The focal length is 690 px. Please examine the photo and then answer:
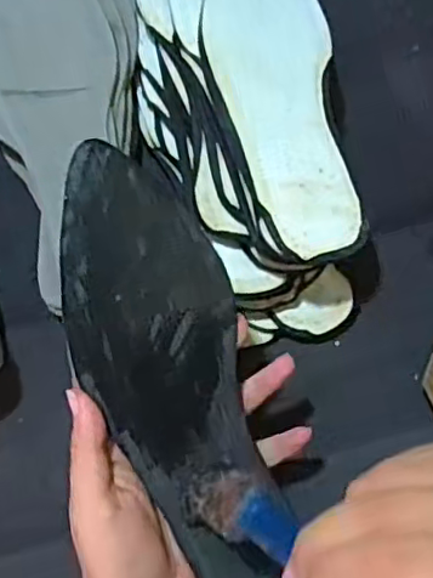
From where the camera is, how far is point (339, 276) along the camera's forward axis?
438 mm

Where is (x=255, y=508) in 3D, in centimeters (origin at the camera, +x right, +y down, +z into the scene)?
(1.7, 9.3, 30.0)

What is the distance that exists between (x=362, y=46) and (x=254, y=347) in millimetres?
283

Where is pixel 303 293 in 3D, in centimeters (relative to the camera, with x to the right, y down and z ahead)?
(5.6, 0.2, 43.4)

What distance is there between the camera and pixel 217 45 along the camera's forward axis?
44.3cm

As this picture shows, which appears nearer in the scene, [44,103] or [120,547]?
[120,547]

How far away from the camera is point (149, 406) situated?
1.097 feet

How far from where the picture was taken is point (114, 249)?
31.5 centimetres

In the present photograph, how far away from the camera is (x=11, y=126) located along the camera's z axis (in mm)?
452

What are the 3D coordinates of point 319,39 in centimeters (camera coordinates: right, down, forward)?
(7.1, -17.1, 45.8)

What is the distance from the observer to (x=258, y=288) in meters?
0.411

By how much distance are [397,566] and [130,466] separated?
0.534 feet

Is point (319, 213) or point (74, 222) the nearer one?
point (74, 222)

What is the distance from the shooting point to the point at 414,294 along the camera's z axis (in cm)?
44.4

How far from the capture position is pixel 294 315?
426 millimetres

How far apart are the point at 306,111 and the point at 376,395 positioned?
184mm

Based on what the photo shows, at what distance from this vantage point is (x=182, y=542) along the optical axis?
343 mm

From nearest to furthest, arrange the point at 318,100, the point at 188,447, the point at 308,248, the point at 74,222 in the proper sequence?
the point at 74,222
the point at 188,447
the point at 308,248
the point at 318,100

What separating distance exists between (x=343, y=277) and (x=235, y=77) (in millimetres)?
146

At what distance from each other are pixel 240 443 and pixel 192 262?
0.095 metres

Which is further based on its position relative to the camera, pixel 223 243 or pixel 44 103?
pixel 44 103

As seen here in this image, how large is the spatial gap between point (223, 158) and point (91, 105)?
0.356 feet

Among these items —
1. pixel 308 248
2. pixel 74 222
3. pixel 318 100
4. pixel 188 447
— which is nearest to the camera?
pixel 74 222
